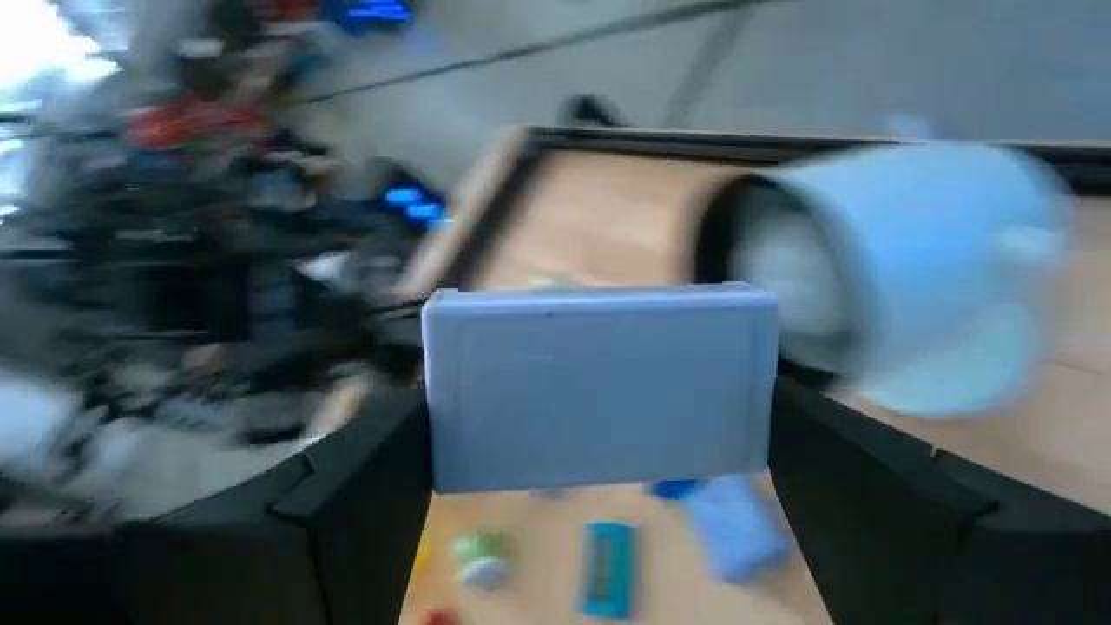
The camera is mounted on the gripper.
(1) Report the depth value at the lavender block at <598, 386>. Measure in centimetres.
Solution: 9.8 cm
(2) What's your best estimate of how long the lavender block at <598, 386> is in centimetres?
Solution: 6.1 cm
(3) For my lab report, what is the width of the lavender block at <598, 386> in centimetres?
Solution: 3.5 cm
